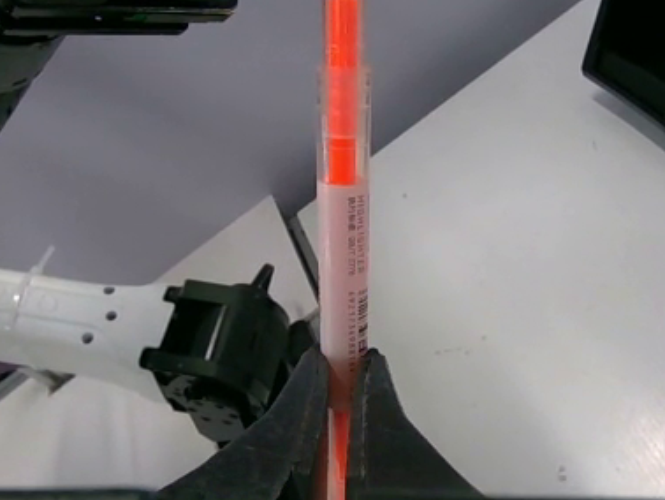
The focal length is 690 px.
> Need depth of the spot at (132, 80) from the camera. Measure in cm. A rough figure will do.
63
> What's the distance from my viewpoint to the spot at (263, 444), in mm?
94
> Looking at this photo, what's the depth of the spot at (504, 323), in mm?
480
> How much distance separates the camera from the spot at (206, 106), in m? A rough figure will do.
0.66
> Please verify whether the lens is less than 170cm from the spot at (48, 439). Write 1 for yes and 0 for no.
1
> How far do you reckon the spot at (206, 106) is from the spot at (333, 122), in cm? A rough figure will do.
57
